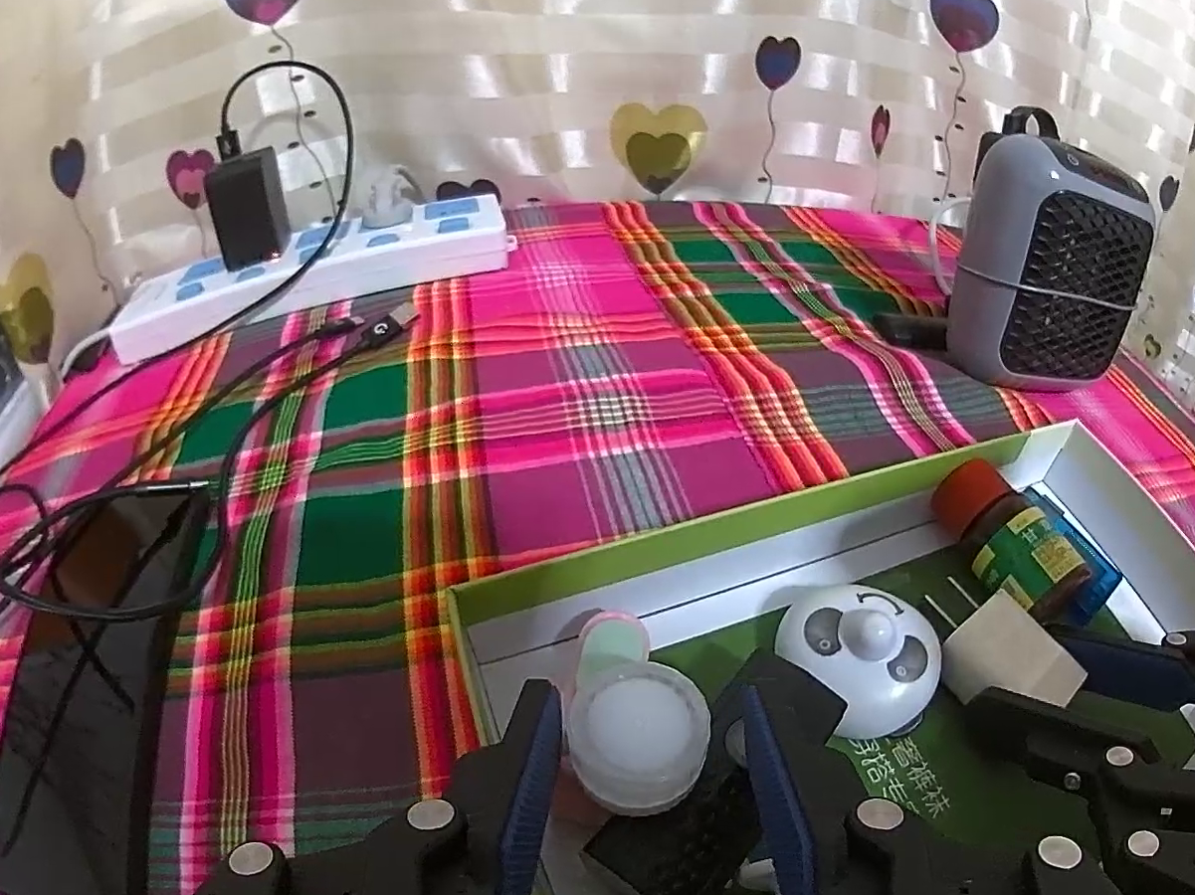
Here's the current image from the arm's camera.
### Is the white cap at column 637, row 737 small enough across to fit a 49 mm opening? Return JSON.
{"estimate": true}

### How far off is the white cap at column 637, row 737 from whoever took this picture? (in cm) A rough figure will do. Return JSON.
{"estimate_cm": 11}

